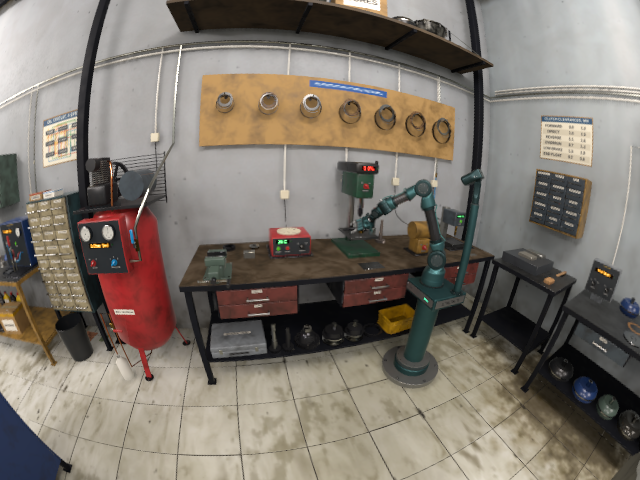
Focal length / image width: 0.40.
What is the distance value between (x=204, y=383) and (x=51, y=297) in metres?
1.641

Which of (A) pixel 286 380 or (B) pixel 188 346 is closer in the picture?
(A) pixel 286 380

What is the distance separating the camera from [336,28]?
5.120 feet

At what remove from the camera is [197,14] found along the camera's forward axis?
1165mm

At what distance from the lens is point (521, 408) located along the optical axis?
47.29 inches

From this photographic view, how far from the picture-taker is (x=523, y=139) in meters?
1.969

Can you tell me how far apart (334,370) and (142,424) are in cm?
150.8

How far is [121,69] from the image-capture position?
4.295 ft

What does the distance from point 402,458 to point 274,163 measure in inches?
89.19

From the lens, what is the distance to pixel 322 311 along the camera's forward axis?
2243 mm

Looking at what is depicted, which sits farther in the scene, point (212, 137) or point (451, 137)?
point (451, 137)

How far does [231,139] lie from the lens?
1755 mm

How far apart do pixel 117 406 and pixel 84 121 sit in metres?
2.122

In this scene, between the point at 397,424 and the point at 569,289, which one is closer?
the point at 397,424

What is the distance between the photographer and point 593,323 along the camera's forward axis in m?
0.882

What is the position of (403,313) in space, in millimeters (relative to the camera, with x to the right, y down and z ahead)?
(761, 670, 2171)

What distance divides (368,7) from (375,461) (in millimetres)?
3010

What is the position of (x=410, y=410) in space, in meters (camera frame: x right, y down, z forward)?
(0.628, 1.183, 1.416)

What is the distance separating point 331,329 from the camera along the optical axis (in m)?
1.826

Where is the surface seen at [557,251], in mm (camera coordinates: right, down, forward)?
(2313, 112, 1715)

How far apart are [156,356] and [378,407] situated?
6.045ft
